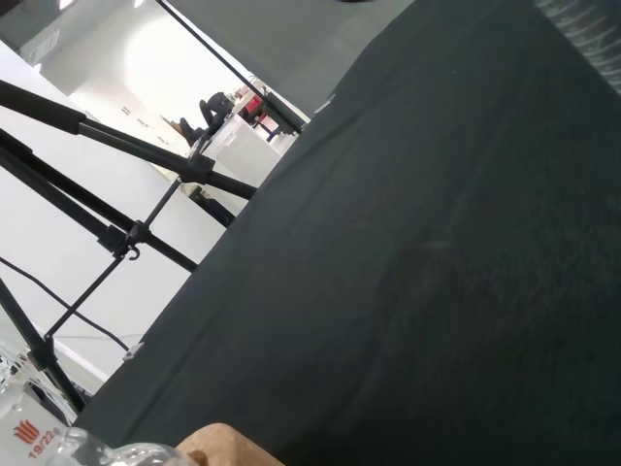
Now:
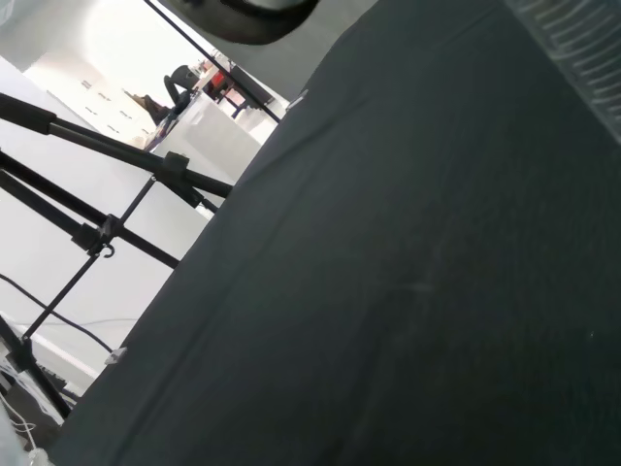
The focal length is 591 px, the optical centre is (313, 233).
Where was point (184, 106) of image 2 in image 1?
[218, 127]
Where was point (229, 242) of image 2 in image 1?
[249, 236]
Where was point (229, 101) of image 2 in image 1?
[263, 127]
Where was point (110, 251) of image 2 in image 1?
[135, 254]
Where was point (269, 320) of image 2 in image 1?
[281, 298]
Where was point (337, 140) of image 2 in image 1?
[360, 130]
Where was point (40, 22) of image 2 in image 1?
[84, 50]
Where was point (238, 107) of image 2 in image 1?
[271, 133]
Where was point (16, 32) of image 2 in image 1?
[60, 59]
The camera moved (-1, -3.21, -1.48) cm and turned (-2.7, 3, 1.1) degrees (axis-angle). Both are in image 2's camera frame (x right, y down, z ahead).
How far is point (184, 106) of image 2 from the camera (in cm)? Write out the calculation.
In image 1: (218, 127)
Lens distortion: small
Without the rotation = (218, 127) rotated by (2.7, -3, -1.1) degrees = (183, 99)
Shift in y = 99 - 106 = -7 px, too small to triangulate
Depth by eye ≈ 297.2 cm
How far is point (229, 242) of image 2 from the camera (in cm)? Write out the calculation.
In image 1: (249, 236)
Lens distortion: small
Without the rotation = (249, 236) rotated by (2.7, -3, -1.1) degrees = (217, 210)
Shift in y = 210 - 242 = -32 px
Pixels from centre = 210 - 233 = -23 px
Depth = (focal length * move down - pixels from centre * move ahead) / shift = (591 * (-3.21) - (-23) * (-1.48)) / (-32) = (-1897.11 - 34.04) / (-32) = -1931.15 / (-32) = 60.3 cm
